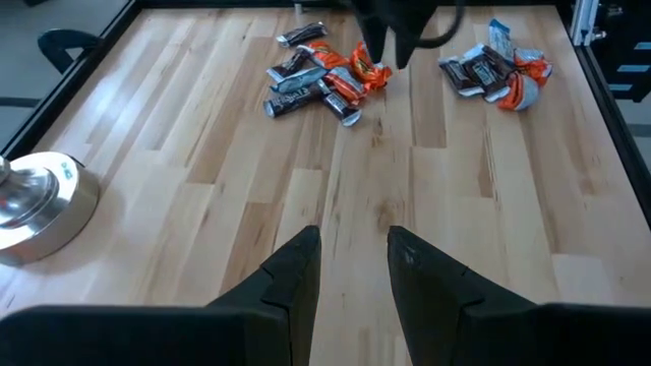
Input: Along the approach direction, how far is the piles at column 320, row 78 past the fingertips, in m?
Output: 0.377 meters.
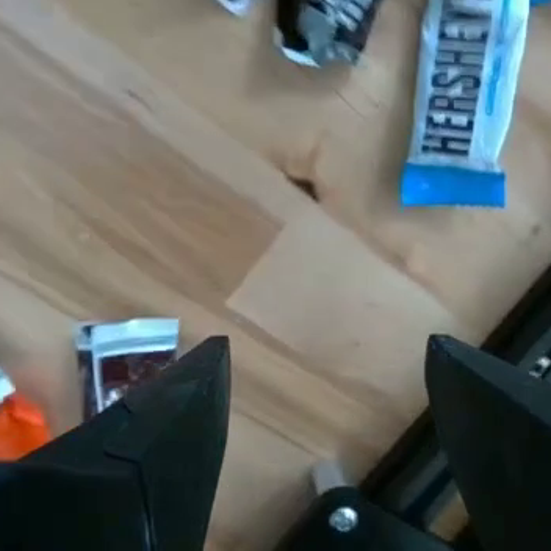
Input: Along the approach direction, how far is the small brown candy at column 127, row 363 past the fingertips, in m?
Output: 0.046 meters.
